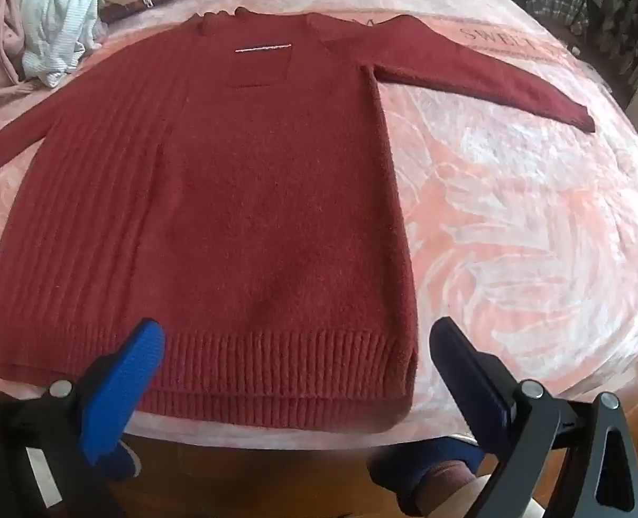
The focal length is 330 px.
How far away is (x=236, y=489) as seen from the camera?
0.589 meters

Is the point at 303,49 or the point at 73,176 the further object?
the point at 303,49

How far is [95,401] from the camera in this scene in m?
0.063

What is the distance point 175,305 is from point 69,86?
51.5cm

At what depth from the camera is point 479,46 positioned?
17.31 inches

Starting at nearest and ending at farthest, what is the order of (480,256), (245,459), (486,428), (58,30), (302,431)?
(486,428) < (302,431) < (480,256) < (58,30) < (245,459)

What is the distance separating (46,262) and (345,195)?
0.329 metres

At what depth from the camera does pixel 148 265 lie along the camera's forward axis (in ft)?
0.883

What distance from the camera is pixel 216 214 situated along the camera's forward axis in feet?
0.959

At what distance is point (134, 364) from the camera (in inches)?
3.42

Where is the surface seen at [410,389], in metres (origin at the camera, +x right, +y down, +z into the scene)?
(0.068, 0.096, 0.217)

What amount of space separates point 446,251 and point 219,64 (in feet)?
1.284

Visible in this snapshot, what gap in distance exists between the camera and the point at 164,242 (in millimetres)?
280

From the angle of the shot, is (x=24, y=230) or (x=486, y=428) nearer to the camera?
(x=486, y=428)

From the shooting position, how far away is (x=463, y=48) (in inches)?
16.27

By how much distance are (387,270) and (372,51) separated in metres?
0.327

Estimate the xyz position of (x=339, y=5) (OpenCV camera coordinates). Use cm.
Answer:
(5.0, -48.9, 48.9)

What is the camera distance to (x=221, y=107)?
350mm

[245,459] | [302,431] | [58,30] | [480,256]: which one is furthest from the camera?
[245,459]

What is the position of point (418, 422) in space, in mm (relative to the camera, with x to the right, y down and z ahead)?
(84, 137, 238)

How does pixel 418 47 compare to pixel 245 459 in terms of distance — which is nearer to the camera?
pixel 418 47

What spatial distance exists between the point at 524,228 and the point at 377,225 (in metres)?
0.163

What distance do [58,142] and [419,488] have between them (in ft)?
2.172
